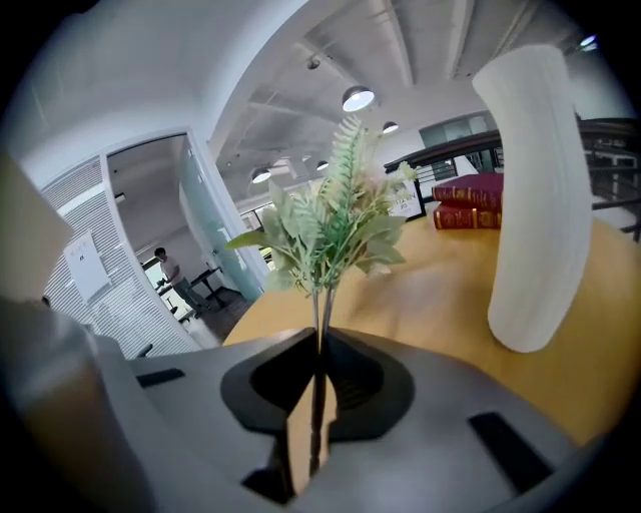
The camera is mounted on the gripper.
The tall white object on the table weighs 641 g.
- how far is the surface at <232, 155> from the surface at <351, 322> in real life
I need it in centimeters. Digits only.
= 486
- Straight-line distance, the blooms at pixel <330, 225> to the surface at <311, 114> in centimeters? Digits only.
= 486
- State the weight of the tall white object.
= 641 g
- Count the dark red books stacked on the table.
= There are two dark red books.
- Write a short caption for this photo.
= Gripper holding a leafy sprig in an office
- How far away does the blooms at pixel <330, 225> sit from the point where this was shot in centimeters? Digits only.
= 11
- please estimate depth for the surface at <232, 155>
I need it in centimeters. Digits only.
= 333
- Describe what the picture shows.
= A gripper with black fingers holds a leafy green sprig near a wooden table with red books and a tall white object, while a person is visible through a doorway on the left.
